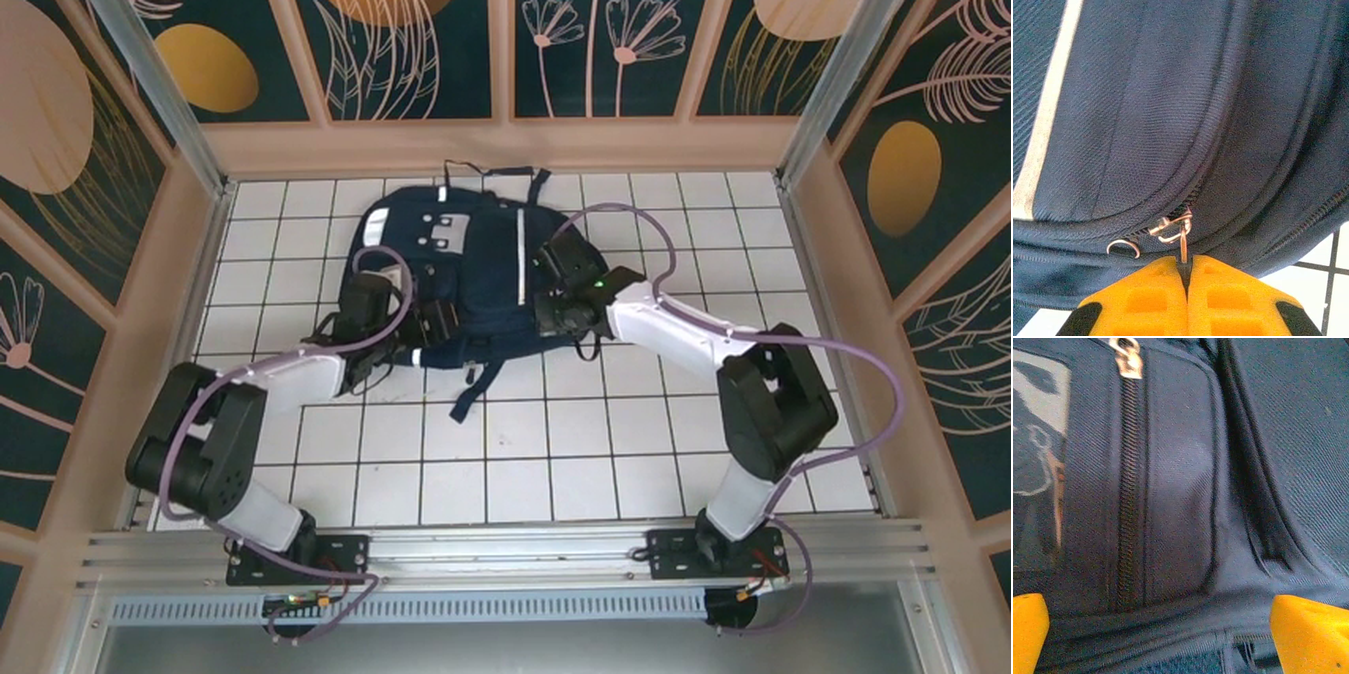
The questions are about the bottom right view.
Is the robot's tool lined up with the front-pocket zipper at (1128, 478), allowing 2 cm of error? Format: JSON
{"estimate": false}

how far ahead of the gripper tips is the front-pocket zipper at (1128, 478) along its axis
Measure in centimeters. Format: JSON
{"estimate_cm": 4.2}

